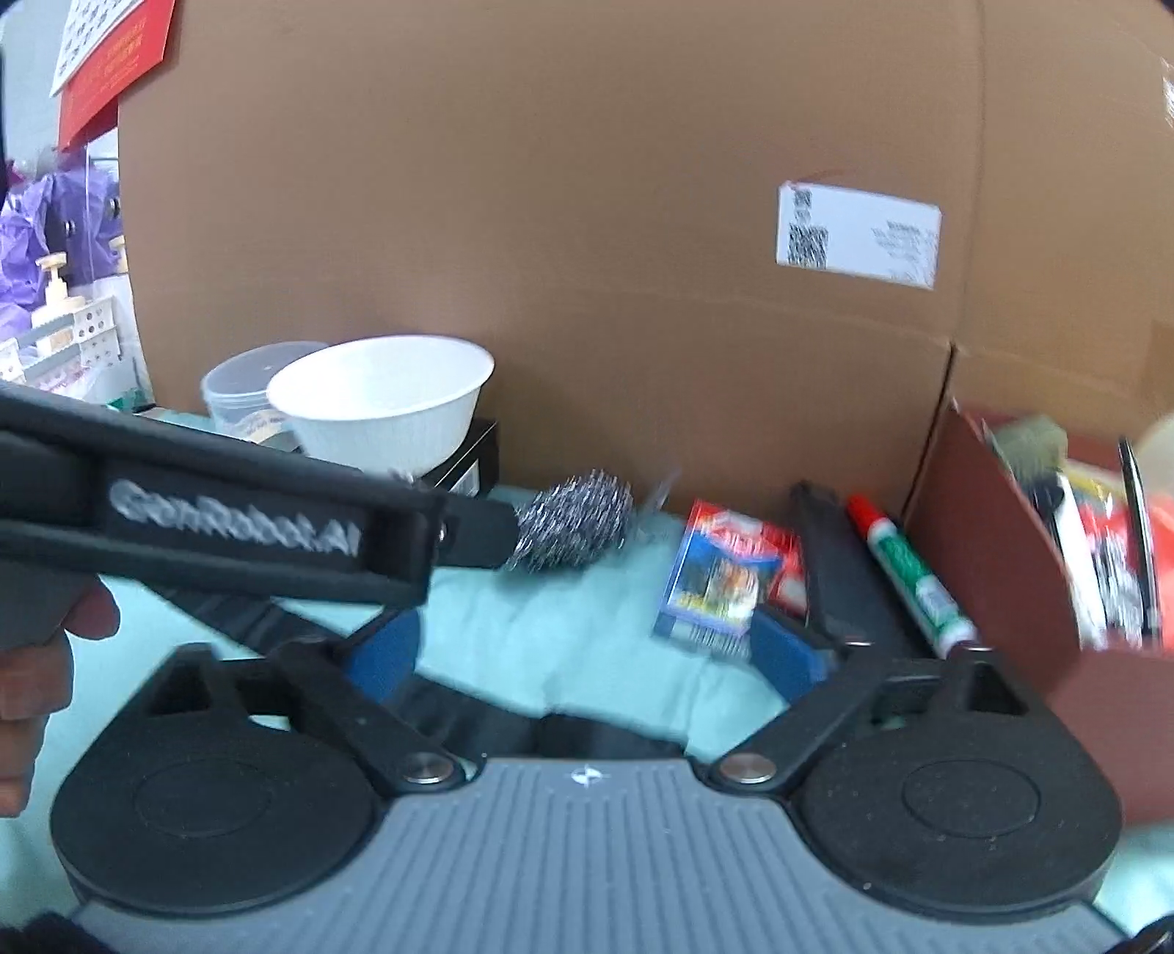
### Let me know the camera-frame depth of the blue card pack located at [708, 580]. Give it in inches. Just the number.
9.2

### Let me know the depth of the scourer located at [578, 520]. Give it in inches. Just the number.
9.5

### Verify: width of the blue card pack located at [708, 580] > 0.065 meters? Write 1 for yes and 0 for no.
0

